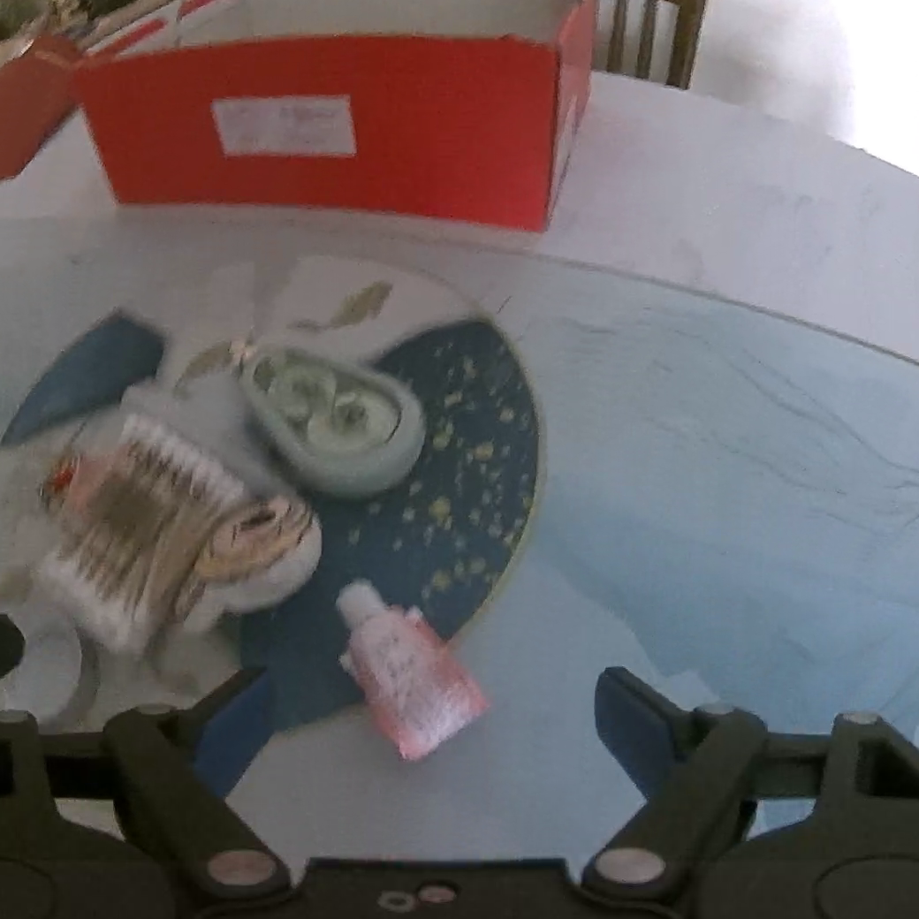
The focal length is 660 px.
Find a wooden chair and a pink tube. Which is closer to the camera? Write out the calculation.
Wooden chair: pixel (639, 0), depth ≈ 79.6 cm
Pink tube: pixel (409, 672), depth ≈ 17.4 cm
Comparison: 17.4 < 79.6
Closer to the camera: pink tube
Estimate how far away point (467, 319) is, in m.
0.282
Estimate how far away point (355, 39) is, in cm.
23.5
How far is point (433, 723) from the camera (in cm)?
17.2
